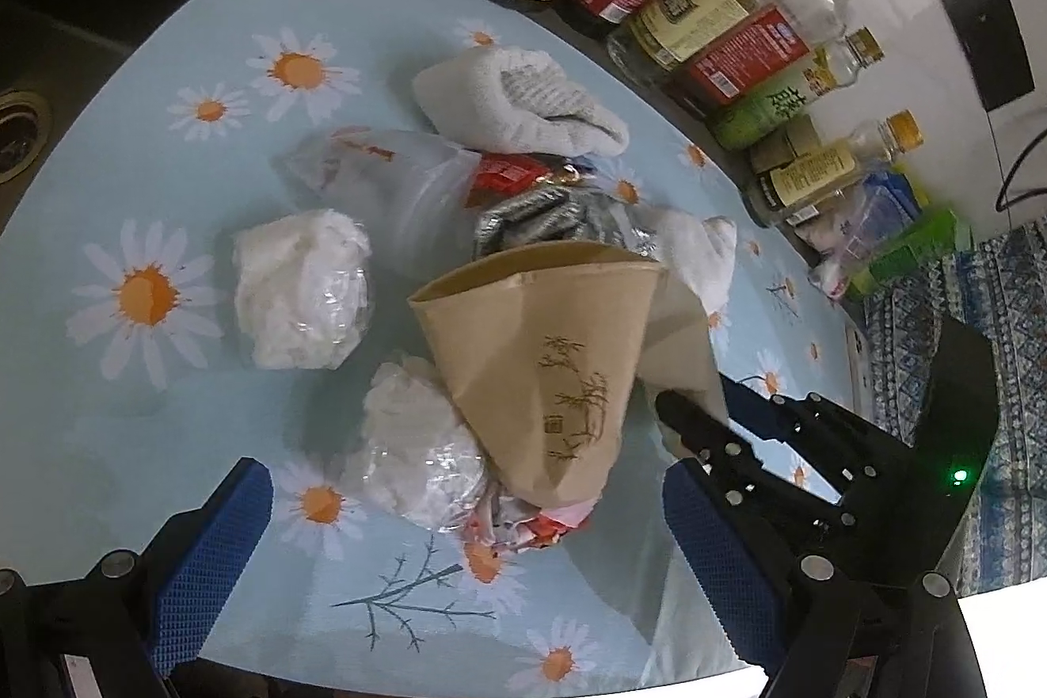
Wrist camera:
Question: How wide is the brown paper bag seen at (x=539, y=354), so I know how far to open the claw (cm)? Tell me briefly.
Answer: I'd estimate 6.5 cm.

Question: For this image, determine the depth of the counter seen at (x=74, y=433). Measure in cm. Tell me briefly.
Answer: It's about 13.0 cm away.

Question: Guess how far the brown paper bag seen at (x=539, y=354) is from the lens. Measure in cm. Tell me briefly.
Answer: The depth is 14.9 cm.

